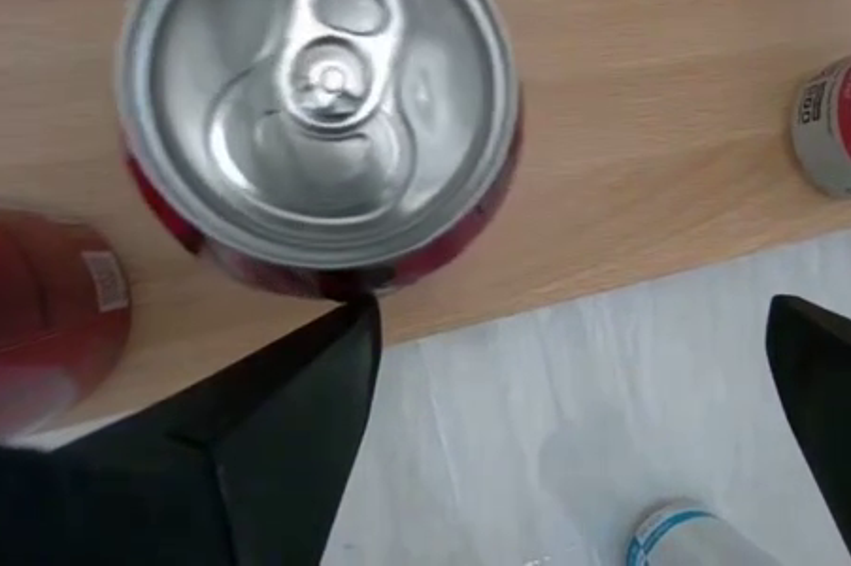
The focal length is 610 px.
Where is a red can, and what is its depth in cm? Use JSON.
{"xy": [21, 276], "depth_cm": 13.1}
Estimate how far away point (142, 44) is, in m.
0.082
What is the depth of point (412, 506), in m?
0.250
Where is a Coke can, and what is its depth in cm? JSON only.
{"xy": [319, 83], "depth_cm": 8.5}
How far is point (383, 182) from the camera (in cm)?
8.8
